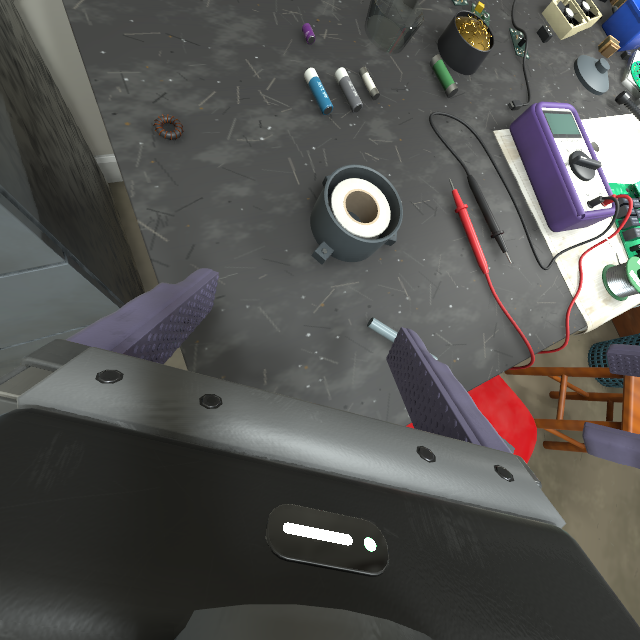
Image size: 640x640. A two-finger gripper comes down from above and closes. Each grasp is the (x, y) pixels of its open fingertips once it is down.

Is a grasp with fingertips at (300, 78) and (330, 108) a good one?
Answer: No

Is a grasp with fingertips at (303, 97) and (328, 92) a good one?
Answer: Yes

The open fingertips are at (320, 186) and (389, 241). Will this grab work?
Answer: Yes

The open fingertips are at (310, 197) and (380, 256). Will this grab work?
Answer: Yes

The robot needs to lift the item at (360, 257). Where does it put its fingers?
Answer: [[315, 191], [385, 248]]

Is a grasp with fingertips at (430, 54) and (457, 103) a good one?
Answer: Yes

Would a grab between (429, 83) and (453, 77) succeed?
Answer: Yes

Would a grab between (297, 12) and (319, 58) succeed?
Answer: Yes

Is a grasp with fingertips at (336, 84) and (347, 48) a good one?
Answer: No

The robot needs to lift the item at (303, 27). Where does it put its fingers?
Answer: [[294, 35], [319, 35]]

